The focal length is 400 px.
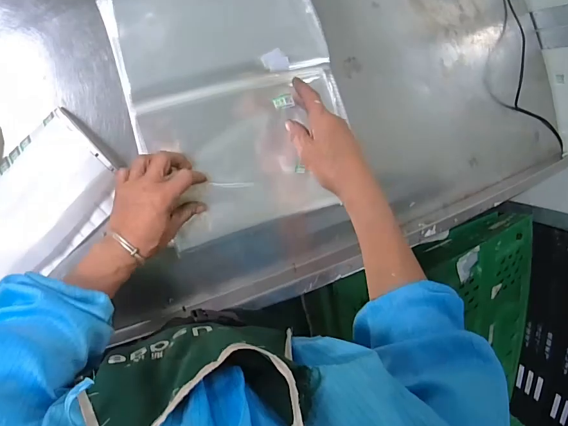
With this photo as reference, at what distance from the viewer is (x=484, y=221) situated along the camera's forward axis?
0.883 metres

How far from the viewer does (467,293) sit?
782mm

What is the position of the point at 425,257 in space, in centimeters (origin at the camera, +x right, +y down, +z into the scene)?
(28.7, 7.9, 75.4)

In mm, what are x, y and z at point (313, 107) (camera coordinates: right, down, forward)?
(36, -113, 418)

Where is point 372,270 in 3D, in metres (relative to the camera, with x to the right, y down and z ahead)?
(0.094, 0.057, 0.404)

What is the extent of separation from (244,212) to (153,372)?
269 millimetres

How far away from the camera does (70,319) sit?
300 mm

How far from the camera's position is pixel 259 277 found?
522mm

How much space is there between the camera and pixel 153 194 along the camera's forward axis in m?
0.407

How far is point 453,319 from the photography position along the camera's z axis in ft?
1.186

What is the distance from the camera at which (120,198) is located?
420mm

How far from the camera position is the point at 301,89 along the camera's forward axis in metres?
0.443

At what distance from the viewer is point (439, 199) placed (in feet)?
1.966
